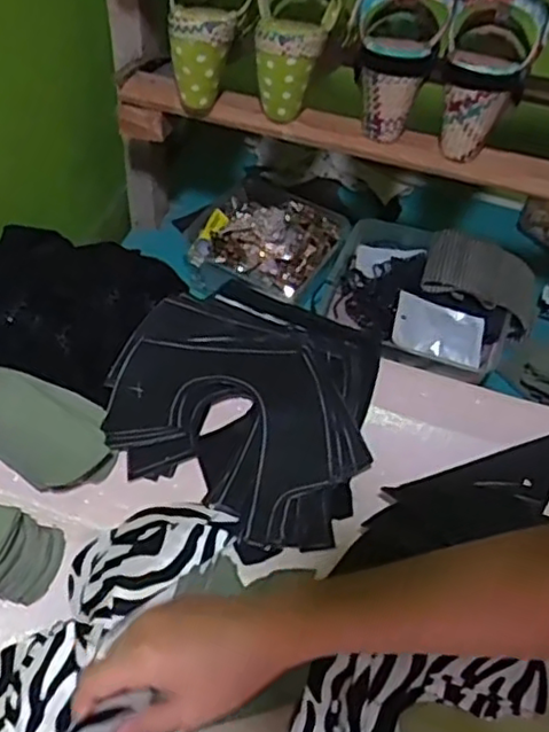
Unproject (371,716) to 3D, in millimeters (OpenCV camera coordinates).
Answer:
(64, 234, 486)

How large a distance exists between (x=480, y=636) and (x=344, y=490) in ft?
0.706

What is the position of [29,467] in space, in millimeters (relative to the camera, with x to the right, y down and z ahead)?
(-197, 81, 565)

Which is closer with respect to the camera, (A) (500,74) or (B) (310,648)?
(B) (310,648)

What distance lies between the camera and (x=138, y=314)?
0.640 meters

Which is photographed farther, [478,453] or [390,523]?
[478,453]

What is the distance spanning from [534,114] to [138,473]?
2.000 feet

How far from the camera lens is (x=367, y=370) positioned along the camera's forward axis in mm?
650

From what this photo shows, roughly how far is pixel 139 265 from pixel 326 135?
0.733 feet

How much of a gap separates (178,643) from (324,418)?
25.9cm

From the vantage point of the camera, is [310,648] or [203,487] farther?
[203,487]

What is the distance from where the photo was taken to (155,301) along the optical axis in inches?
25.68

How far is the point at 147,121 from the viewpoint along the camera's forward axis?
0.752 metres

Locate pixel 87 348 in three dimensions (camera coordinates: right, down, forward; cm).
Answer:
(-16.0, -1.5, 60.9)

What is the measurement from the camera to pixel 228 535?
1.829 feet

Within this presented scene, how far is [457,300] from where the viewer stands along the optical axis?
0.817 m

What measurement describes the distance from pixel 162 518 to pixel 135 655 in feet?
0.591

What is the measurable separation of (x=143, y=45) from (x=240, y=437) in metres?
0.460

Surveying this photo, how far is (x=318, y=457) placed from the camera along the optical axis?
584mm

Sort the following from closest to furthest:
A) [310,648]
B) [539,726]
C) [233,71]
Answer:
1. [310,648]
2. [539,726]
3. [233,71]

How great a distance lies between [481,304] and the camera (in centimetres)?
81.8

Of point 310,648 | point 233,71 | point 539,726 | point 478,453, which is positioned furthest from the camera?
point 233,71

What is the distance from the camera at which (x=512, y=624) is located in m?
0.383
